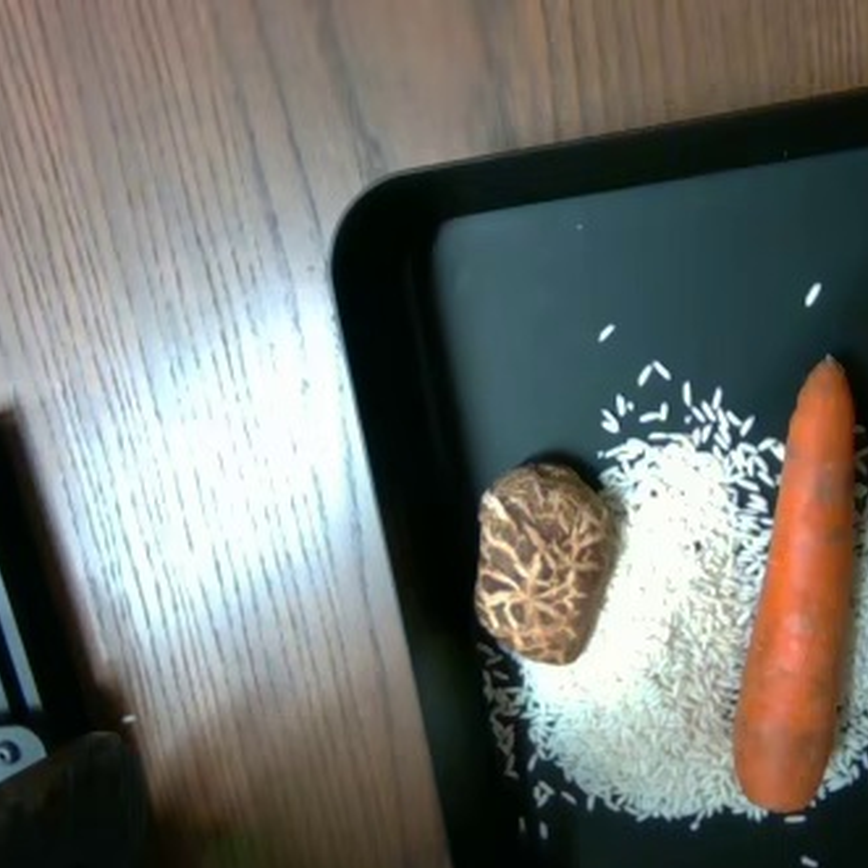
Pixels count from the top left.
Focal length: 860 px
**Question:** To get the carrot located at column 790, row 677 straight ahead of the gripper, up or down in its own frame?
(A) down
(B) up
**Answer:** (A)

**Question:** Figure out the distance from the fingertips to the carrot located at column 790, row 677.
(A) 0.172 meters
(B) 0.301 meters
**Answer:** (A)

